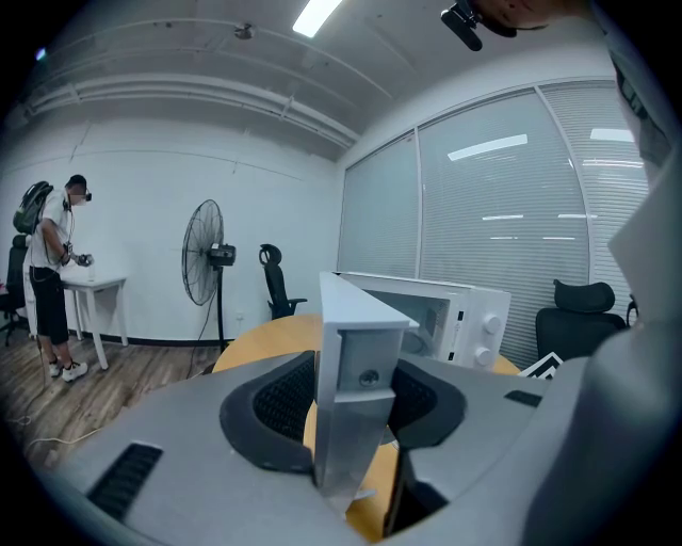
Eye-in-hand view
Prompt: Camera-to-spot at pixel 224,163 range in feet?
Response: 4.6

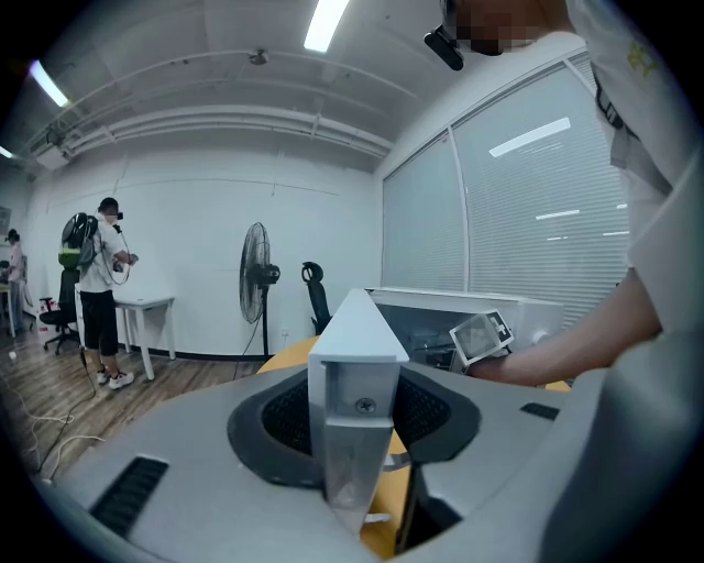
Prompt: Camera-to-spot at pixel 263,352 range in feet?
Response: 5.5

